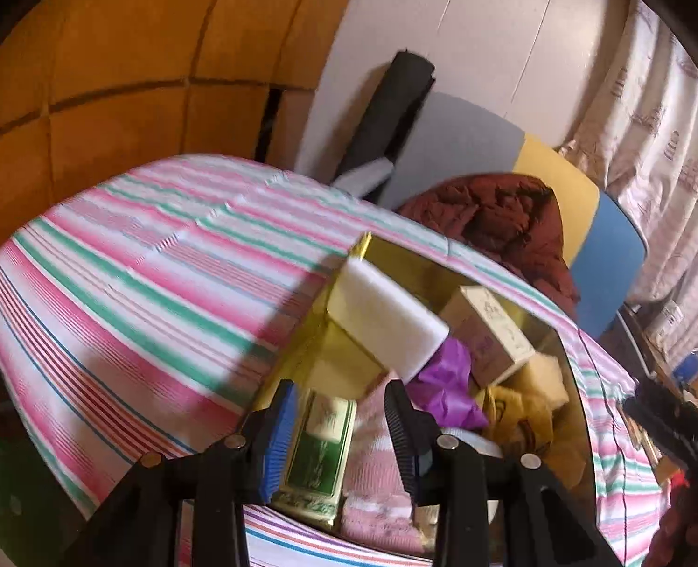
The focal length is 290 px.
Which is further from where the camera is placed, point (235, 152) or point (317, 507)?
point (235, 152)

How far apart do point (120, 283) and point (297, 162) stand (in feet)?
4.198

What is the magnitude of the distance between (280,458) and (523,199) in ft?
3.203

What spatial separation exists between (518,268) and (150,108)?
1069 mm

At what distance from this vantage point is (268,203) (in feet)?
1.317

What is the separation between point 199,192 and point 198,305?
0.788 ft

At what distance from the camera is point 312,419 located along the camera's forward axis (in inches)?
5.37

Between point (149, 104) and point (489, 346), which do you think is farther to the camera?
point (149, 104)

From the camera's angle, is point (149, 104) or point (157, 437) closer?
point (157, 437)

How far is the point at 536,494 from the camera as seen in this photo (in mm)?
46

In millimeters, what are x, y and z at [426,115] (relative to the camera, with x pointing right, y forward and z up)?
(271, 857, 595)

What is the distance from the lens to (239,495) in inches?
2.17

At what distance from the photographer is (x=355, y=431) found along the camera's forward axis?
0.141 meters

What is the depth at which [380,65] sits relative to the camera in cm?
97.3

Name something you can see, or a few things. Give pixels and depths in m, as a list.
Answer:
- counter (128, 284): 0.208 m
- gold tin (408, 261): 0.314 m

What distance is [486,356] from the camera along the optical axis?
0.774 feet

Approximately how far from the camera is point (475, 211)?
84.3 centimetres

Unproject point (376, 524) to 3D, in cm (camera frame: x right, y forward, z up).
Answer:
(1.6, 11.5, -13.0)
